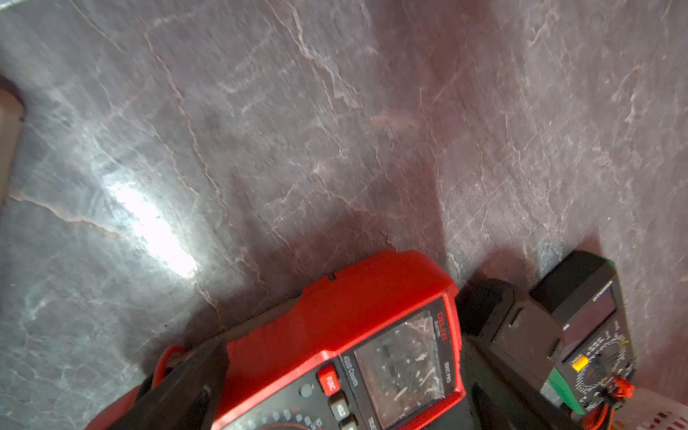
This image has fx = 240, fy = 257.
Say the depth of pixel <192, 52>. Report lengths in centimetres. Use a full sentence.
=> In camera coordinates, pixel <192, 52> has a depth of 9.6 centimetres.
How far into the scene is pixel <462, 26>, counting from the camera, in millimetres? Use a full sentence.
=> Pixel <462, 26> appears at a camera distance of 124 millimetres.
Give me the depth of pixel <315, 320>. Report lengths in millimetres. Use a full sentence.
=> The depth of pixel <315, 320> is 109 millimetres.
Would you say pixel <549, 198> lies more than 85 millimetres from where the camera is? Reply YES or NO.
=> YES
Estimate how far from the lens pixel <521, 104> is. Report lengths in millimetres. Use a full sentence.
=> In this image, the depth of pixel <521, 104> is roughly 148 millimetres.
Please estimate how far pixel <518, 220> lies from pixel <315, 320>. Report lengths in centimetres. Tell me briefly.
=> Straight-line distance, pixel <518, 220> to pixel <315, 320>: 16.0 centimetres.
